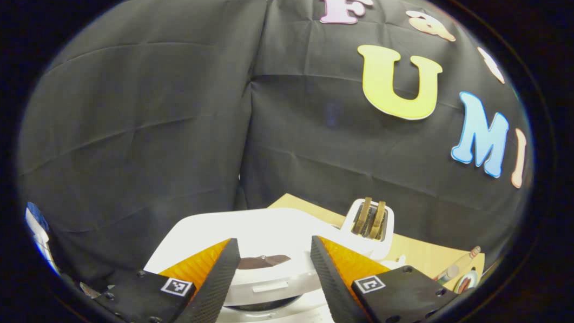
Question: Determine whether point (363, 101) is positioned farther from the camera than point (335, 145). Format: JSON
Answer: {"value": false}

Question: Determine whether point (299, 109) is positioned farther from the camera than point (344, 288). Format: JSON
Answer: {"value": true}

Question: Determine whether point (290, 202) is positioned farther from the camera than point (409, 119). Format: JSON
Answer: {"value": true}

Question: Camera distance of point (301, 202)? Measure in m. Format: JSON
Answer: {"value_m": 0.682}

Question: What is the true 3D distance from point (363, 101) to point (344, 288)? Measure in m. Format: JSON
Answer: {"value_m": 0.551}

